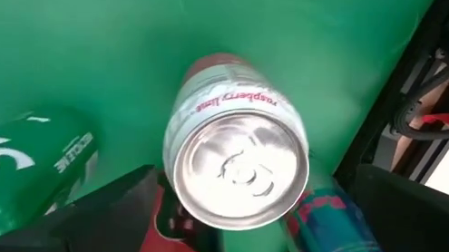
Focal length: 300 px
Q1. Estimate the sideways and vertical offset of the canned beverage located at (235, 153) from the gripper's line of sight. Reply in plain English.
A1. The planar move that aligns the end effector with the canned beverage located at (235, 153) is 1.0 centimeters to the left and 0.6 centimeters up.

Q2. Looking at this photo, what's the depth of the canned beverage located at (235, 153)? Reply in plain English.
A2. In this image, the depth of the canned beverage located at (235, 153) is roughly 11.4 centimeters.

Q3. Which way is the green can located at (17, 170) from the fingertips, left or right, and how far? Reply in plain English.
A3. I need to move sideways to line up with the green can located at (17, 170), and the move is 11.6 centimeters to the left.

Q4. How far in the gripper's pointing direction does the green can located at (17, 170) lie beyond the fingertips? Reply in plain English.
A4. The forward distance from the fingertips along the gripper's pointing direction to the green can located at (17, 170) is 2.9 centimeters.

